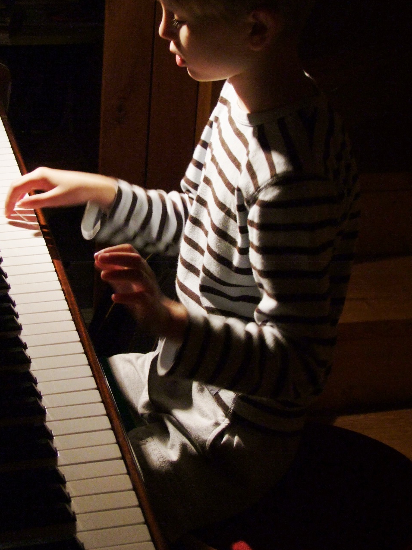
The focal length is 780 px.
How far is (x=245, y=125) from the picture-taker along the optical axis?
3.60 ft

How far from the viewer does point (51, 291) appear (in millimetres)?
1210

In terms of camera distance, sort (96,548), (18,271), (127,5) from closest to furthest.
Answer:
(96,548)
(18,271)
(127,5)

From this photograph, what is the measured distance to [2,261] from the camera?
1.24m

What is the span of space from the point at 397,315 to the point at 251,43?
1.13 m

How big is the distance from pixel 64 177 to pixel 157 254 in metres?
0.23

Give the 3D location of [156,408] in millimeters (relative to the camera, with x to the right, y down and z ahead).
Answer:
(-79, 213, 1254)

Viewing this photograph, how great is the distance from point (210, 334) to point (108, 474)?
20 cm

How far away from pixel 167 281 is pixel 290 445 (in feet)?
1.46

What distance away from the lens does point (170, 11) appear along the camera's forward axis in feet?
3.50

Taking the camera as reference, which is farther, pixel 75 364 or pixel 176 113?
pixel 176 113

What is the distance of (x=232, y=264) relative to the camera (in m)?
1.12

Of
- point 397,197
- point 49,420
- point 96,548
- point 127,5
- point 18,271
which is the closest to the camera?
point 96,548

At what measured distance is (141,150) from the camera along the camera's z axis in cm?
208

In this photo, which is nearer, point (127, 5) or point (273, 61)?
point (273, 61)

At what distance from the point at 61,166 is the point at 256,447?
4.86ft

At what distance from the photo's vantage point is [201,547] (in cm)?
196

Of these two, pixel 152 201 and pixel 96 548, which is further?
pixel 152 201

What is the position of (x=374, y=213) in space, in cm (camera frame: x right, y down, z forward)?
(49, -18, 226)

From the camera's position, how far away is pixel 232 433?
3.70 ft

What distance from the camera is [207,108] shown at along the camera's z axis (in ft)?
6.64

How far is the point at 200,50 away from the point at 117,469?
0.54m

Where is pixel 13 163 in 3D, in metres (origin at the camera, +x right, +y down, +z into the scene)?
(-0.37, -0.21, 1.49)
